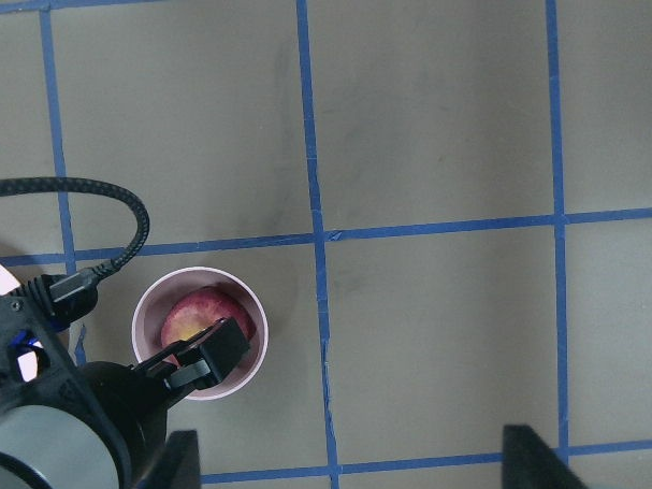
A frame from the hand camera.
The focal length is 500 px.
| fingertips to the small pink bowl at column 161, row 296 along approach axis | 0.299 m. |
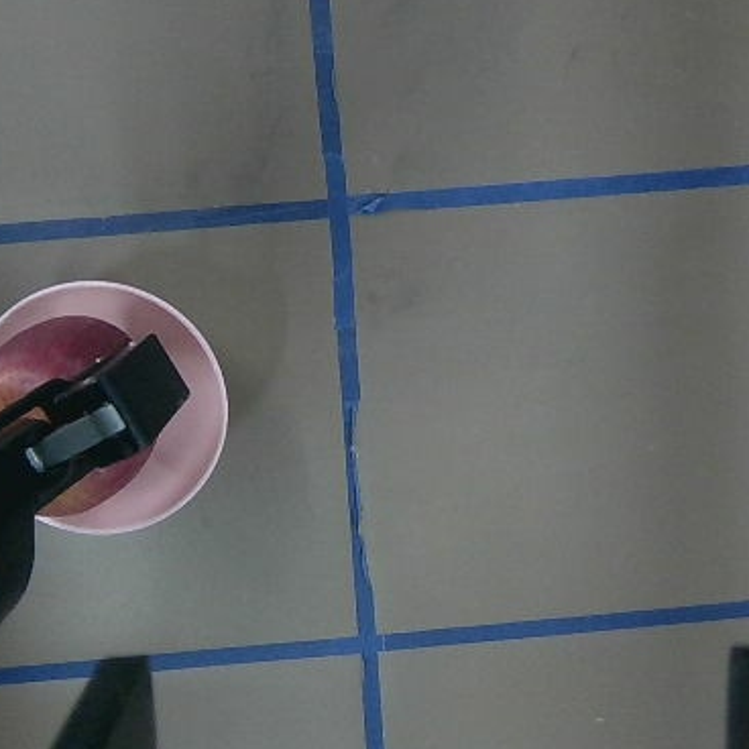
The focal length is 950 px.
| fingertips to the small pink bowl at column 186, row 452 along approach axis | 0.308 m. |
